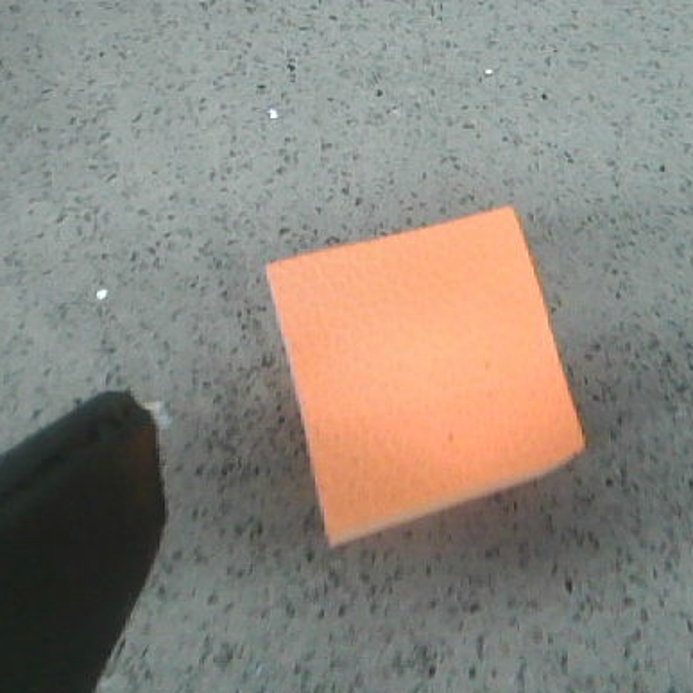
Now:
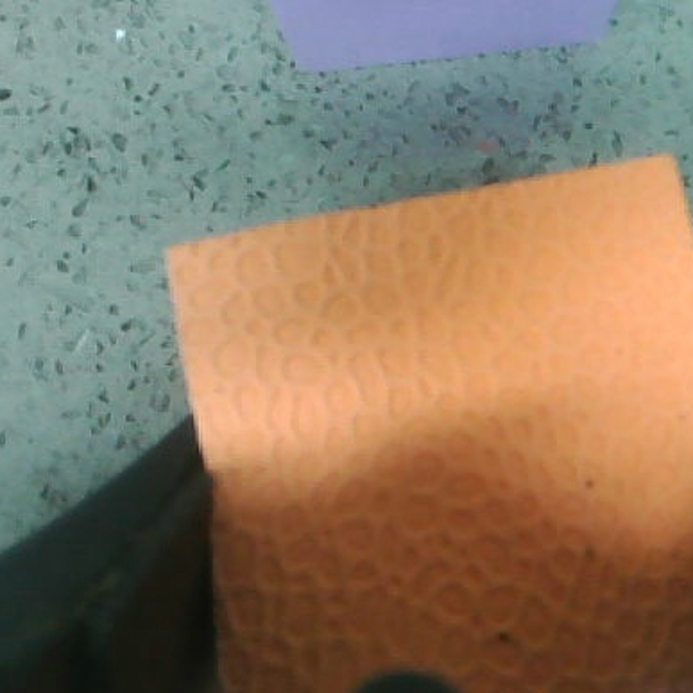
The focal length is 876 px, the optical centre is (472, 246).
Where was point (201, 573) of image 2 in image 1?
on the gripper
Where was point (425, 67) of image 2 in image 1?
out of view
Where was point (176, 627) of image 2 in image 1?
on the gripper
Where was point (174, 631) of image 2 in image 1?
on the gripper
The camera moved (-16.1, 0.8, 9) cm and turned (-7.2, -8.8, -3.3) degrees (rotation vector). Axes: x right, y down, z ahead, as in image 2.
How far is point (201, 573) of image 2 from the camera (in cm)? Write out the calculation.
Same point in image 1: it moves with the camera, so can't triangulate
Depth ≈ 8.7 cm
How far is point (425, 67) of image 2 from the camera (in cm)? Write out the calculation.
Same point in image 1: out of view, so can't triangulate
Depth ≈ 17.3 cm
